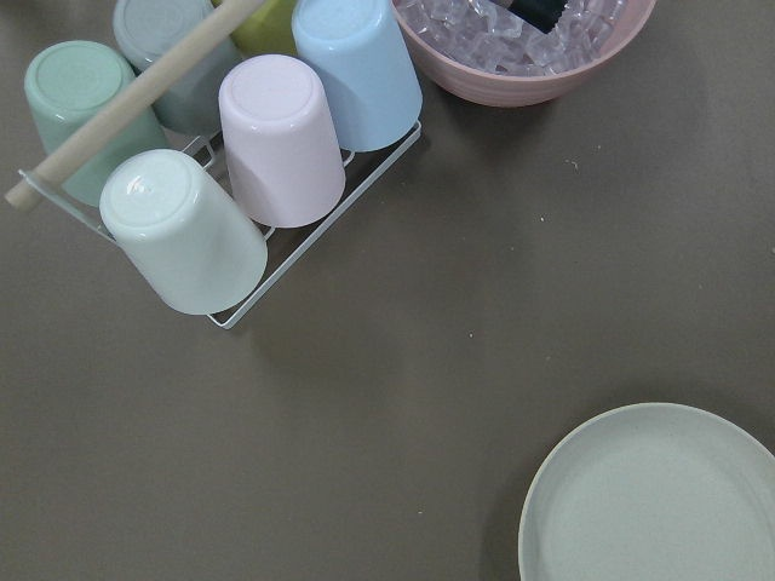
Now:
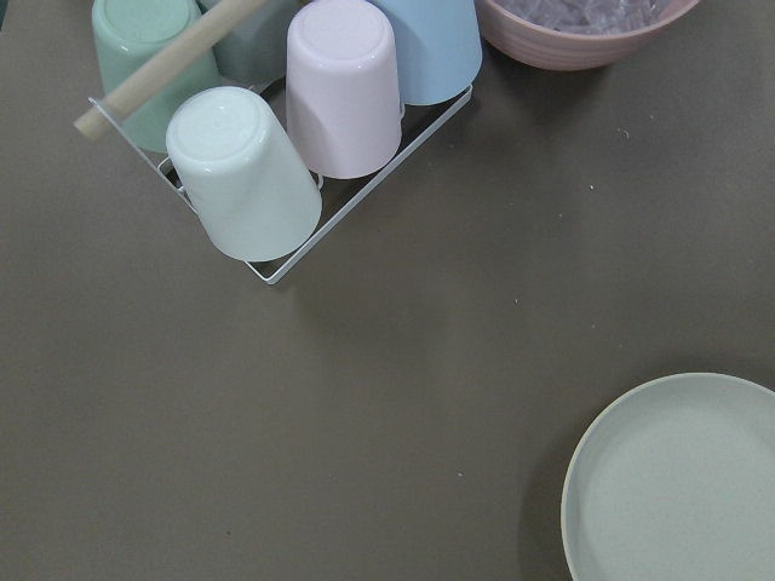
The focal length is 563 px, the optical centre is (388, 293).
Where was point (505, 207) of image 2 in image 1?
[457, 242]
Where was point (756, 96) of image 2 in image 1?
[700, 122]
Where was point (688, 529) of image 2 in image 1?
[647, 558]
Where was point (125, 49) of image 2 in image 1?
[59, 116]
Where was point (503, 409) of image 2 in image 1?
[461, 445]
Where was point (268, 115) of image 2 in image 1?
[200, 177]
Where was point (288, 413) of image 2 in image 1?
[248, 458]
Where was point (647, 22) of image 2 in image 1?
[587, 57]
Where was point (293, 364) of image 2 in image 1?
[252, 409]
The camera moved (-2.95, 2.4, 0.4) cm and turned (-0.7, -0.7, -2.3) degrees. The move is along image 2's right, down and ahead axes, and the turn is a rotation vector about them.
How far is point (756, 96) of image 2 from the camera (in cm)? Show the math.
Match in image 1: (700, 122)
Lens distortion: small
Without the rotation = (700, 122) rotated by (0.7, 0.7, 2.3) degrees = (717, 126)
Disparity in x = 717 - 756 = -39 px
Pixels from centre = 717 - 388 = 329 px
Depth = (focal length × move right - pixels from centre × move ahead) / disparity = (563 × (-2.95) - 329 × 0.4) / (-39) = (-1660.85 - 131.6) / (-39) = -1792.45 / (-39) = 46.0 cm
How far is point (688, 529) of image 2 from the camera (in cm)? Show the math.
Match in image 1: (647, 558)
Lens distortion: small
Without the rotation = (647, 558) rotated by (0.7, 0.7, 2.3) degrees = (643, 561)
Disparity in x = 643 - 688 = -45 px
Pixels from centre = 643 - 388 = 255 px
Depth = (focal length × move right - pixels from centre × move ahead) / disparity = (563 × (-2.95) - 255 × 0.4) / (-45) = (-1660.85 - 102) / (-45) = -1762.85 / (-45) = 39.2 cm
